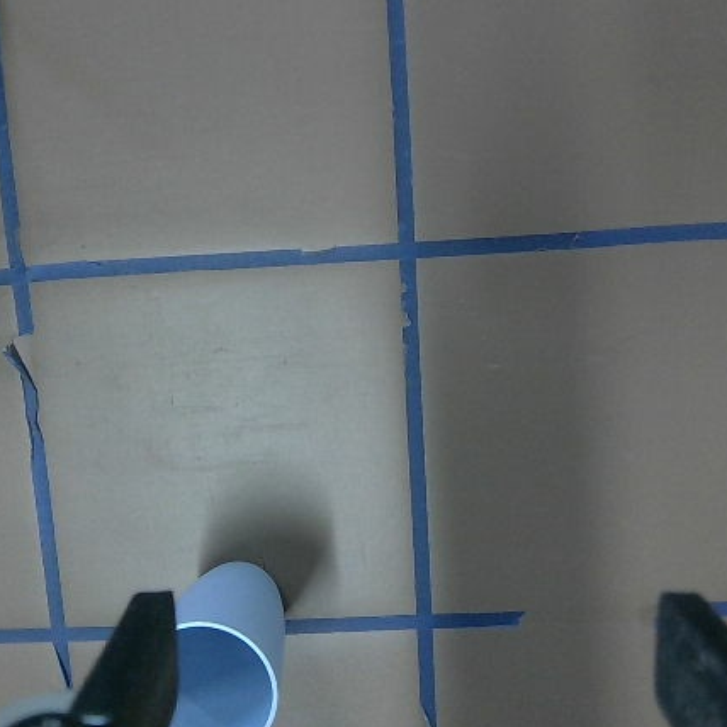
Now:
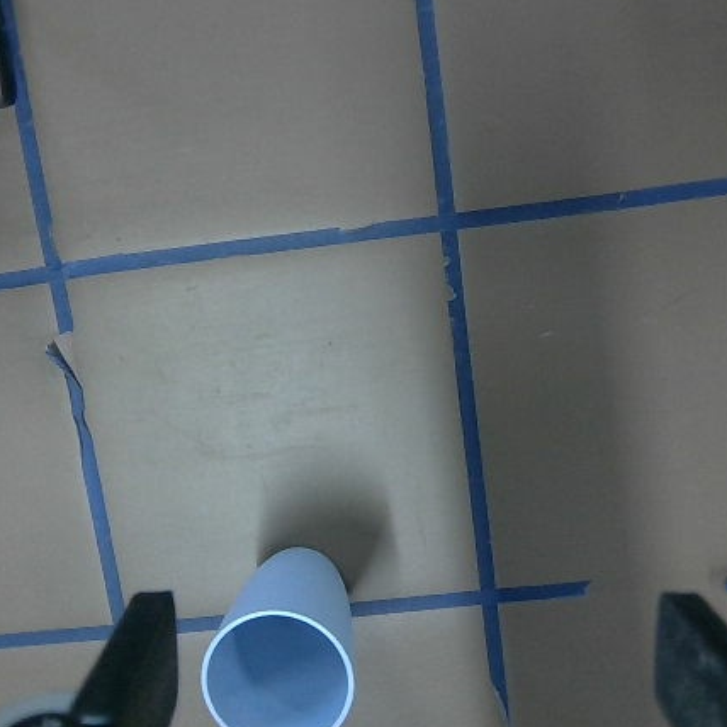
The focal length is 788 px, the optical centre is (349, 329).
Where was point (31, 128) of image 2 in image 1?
[5, 132]
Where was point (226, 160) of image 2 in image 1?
[194, 176]
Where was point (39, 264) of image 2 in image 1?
[4, 265]
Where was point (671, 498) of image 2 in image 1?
[609, 535]
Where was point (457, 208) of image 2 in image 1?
[417, 237]
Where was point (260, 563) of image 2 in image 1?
[201, 575]
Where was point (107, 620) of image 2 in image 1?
[45, 623]
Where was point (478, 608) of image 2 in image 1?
[413, 633]
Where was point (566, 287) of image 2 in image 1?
[517, 322]
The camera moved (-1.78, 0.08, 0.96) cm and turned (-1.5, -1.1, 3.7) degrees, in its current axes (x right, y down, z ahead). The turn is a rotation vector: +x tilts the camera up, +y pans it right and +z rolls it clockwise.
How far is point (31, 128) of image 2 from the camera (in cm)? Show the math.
In image 1: (5, 132)
Lens distortion: small
With the camera's turn undone = (5, 132) rotated by (1.5, 1.1, -3.7) degrees = (8, 134)
Disparity in x = 8 - 31 = -23 px
Pixels from centre = 8 - 349 = -341 px
Depth = (focal length * move right - pixels from centre * move ahead) / disparity = (788 * (-1.78) - (-341) * 0.96) / (-23) = (-1402.64 - (-327.36)) / (-23) = -1075.28 / (-23) = 46.8 cm
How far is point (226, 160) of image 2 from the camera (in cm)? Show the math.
In image 1: (194, 176)
Lens distortion: small
With the camera's turn undone = (194, 176) rotated by (1.5, 1.1, -3.7) degrees = (199, 165)
Disparity in x = 199 - 226 = -27 px
Pixels from centre = 199 - 349 = -150 px
Depth = (focal length * move right - pixels from centre * move ahead) / disparity = (788 * (-1.78) - (-150) * 0.96) / (-27) = (-1402.64 - (-144)) / (-27) = -1258.64 / (-27) = 46.6 cm
